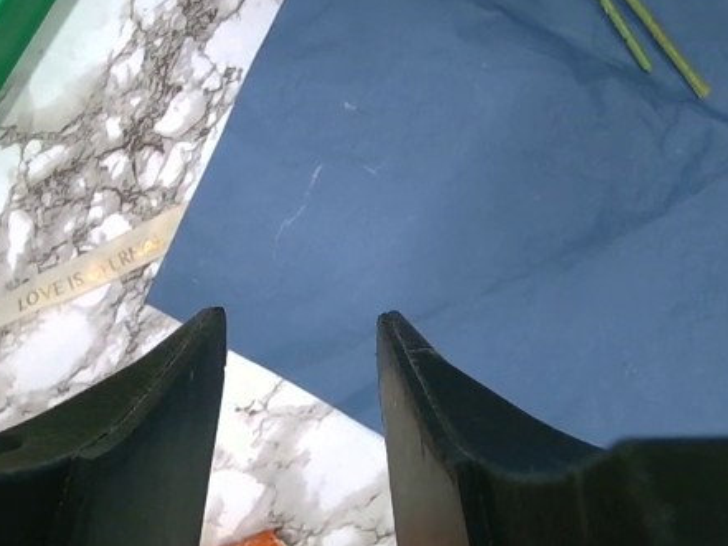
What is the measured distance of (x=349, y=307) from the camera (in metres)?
0.417

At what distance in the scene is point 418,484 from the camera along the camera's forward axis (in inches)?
3.30

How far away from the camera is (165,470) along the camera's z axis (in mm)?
91

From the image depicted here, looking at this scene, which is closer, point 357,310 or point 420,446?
point 420,446

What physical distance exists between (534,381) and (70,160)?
33.7 cm

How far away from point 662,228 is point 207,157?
286mm

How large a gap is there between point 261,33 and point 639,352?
1.005ft

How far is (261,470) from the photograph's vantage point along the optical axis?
0.436 metres

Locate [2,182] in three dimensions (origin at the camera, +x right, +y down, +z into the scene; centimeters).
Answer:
(-25.1, -6.3, 43.0)

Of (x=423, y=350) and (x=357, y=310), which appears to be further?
(x=357, y=310)

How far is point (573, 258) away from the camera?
40.0 cm

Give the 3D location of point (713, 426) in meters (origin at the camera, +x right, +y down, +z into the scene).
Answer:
(0.207, 0.091, 0.398)

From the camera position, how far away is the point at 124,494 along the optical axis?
2.86 inches

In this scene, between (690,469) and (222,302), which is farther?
(222,302)

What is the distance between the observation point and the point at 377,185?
408 millimetres

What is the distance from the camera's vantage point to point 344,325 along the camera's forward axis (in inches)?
16.49

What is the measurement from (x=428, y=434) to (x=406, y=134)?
13.38 inches

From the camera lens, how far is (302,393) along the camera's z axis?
427mm

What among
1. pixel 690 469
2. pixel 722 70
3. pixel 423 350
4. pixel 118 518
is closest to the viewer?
pixel 690 469

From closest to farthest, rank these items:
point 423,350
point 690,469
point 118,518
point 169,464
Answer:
point 690,469, point 118,518, point 169,464, point 423,350

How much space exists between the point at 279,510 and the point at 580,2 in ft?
1.230

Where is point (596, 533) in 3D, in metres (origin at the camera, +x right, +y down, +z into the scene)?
(0.013, 0.015, 0.038)

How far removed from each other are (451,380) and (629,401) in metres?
0.341
